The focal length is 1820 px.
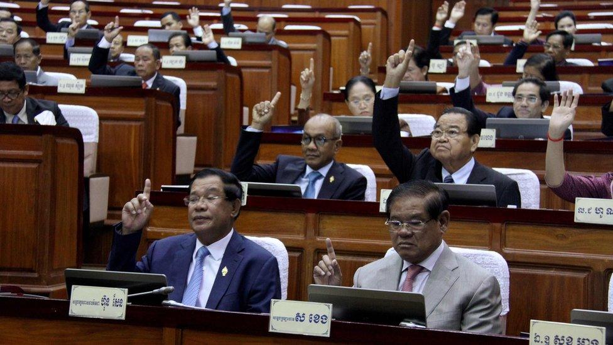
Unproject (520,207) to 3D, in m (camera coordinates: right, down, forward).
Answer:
(0.77, 0.12, 6.55)

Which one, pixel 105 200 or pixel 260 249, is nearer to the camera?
pixel 260 249

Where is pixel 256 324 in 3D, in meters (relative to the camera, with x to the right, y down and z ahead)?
(-0.11, 0.33, 3.90)

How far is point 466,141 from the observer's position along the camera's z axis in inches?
262

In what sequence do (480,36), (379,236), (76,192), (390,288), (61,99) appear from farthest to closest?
(480,36), (61,99), (76,192), (379,236), (390,288)

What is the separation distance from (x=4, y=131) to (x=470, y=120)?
1.99 m

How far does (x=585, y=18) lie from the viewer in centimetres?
1777

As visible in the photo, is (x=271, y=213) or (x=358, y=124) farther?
(x=358, y=124)

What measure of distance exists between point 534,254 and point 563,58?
6673 mm

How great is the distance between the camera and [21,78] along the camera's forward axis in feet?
27.3

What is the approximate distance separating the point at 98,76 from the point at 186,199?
164 inches

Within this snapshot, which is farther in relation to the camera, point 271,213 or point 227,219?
point 271,213

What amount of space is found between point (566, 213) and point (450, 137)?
891mm

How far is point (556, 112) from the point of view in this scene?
588 cm

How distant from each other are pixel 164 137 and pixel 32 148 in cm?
215

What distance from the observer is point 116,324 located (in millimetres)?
4137

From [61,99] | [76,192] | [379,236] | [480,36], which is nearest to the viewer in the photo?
[379,236]

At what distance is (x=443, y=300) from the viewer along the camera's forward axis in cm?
460

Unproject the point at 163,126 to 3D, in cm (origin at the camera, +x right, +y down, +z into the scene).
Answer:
(-75, -24, 955)

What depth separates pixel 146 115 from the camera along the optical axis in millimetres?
9289

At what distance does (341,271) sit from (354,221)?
0.18 metres

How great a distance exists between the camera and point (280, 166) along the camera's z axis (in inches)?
299

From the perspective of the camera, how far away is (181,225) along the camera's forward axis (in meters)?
6.73
